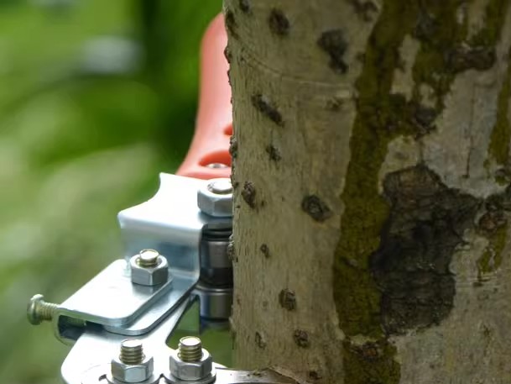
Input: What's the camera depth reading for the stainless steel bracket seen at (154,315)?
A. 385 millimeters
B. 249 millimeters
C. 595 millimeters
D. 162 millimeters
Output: A. 385 millimeters
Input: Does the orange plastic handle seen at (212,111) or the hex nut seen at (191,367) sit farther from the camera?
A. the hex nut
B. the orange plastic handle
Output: B. the orange plastic handle
